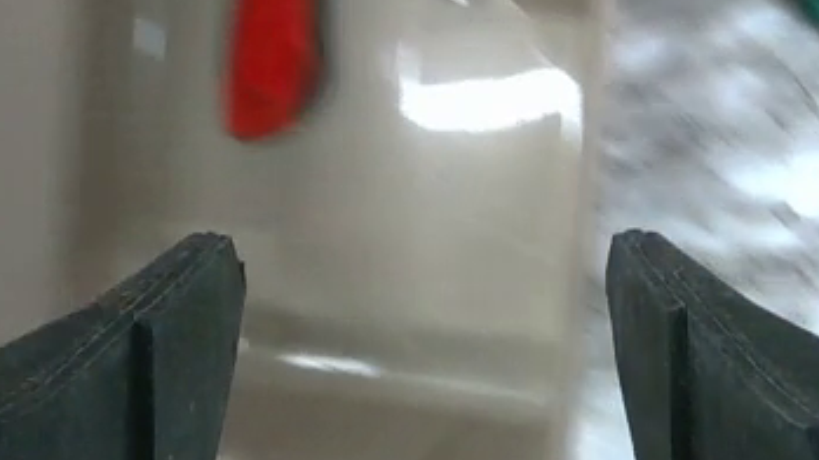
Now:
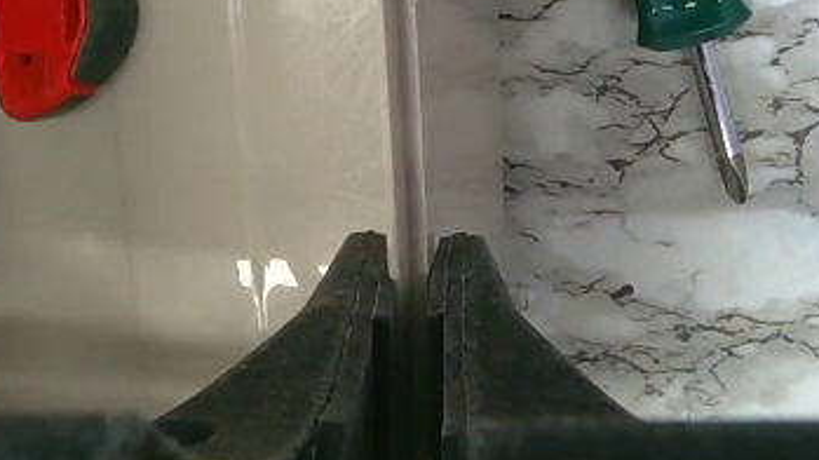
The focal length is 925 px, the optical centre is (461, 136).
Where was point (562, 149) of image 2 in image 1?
[736, 108]
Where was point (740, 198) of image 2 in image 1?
out of view
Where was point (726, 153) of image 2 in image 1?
out of view
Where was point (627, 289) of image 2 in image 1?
[787, 208]
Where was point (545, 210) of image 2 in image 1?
[724, 153]
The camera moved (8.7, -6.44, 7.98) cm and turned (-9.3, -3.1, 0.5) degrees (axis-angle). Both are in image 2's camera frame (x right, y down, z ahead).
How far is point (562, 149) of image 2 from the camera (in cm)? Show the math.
In image 1: (736, 108)
Lens distortion: small
Corrected for the turn = (736, 108) rotated by (9.3, 3.1, -0.5) degrees = (796, -49)
Shift in x = 796 - 562 = 234 px
Pixels from centre = 796 - 461 = 335 px
Depth = (focal length · move right - pixels from centre · move ahead) / shift = (925 · 8.7 - 335 · 7.98) / 234 = (8047.5 - 2673.3) / 234 = 5374.2 / 234 = 23.0 cm
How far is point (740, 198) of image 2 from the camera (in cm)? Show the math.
In image 1: out of view, so can't triangulate
Depth ≈ 20.6 cm
